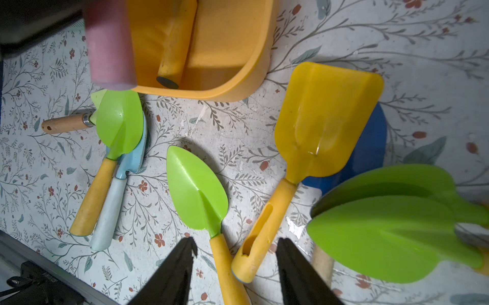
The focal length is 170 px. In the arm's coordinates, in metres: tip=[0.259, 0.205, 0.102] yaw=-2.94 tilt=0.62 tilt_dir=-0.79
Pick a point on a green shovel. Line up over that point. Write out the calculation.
Green shovel: pixel (196, 189)
Where the gripper would land: (267, 207)
Gap right in the picture ≈ -0.090 m
Gap up in the picture ≈ 0.009 m
Picture right, in the arm's axes = (cos(yaw), sin(yaw)) = (cos(-2.94), sin(-2.94)) = (-0.980, -0.200)
Picture up, in the arm's axes = (-sin(yaw), cos(yaw)) = (0.200, -0.980)
Move = gap right × picture right + gap up × picture up = -0.090 × (-0.980, -0.200) + 0.009 × (0.200, -0.980) = (0.090, 0.009) m
Goal = tip + move = (0.259, 0.205) + (0.090, 0.009) = (0.349, 0.214) m
Length of the move = √(0.090² + 0.009²) = 0.090 m
Already lined up (within 0.02 m)? 0.090 ≥ 0.02, so no
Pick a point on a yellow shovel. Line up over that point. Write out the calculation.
Yellow shovel: pixel (325, 118)
Where the gripper would land: (267, 207)
Gap right in the picture ≈ 0.052 m
Gap up in the picture ≈ 0.079 m
Picture right, in the arm's axes = (cos(yaw), sin(yaw)) = (cos(-2.94), sin(-2.94)) = (-0.980, -0.200)
Picture up, in the arm's axes = (-sin(yaw), cos(yaw)) = (0.200, -0.980)
Move = gap right × picture right + gap up × picture up = 0.052 × (-0.980, -0.200) + 0.079 × (0.200, -0.980) = (-0.035, -0.088) m
Goal = tip + move = (0.259, 0.205) + (-0.035, -0.088) = (0.224, 0.117) m
Length of the move = √((-0.035)² + (-0.088)²) = 0.095 m
Already lined up (within 0.02 m)? 0.095 ≥ 0.02, so no
